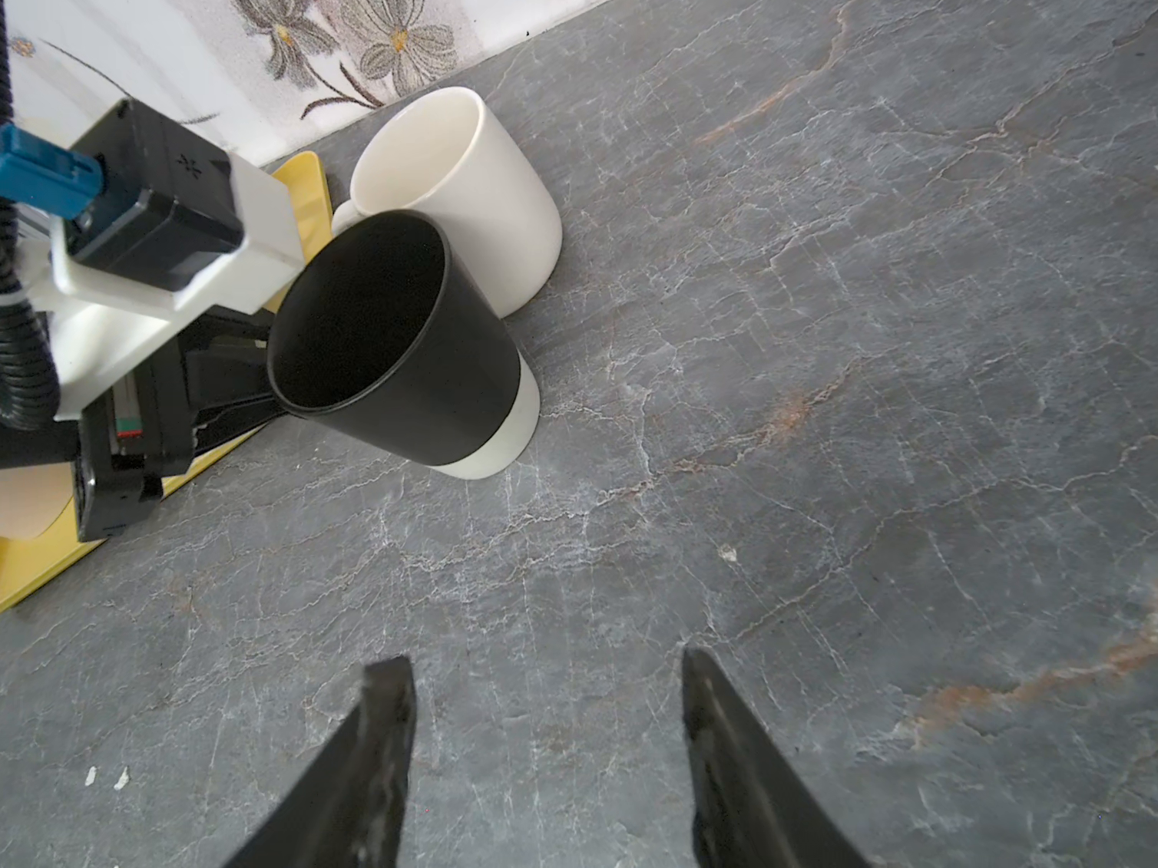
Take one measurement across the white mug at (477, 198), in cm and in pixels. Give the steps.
True size ≈ 11.5 cm
Endpoints: (369, 144), (561, 241)
Apparent size = √((561 − 369)² + (241 − 144)²) = 215 px
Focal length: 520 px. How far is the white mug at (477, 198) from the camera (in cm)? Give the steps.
Distance from the camera = focal length × true size ÷ apparent size = 520 × 11.5 ÷ 215 = 27.8 cm
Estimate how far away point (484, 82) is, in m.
0.43
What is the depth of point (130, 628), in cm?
33.6
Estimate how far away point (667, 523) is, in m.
0.22
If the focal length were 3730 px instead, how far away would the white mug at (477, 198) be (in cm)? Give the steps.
Distance from the camera = focal length × true size ÷ apparent size = 3730 × 11.5 ÷ 215 = 199.5 cm
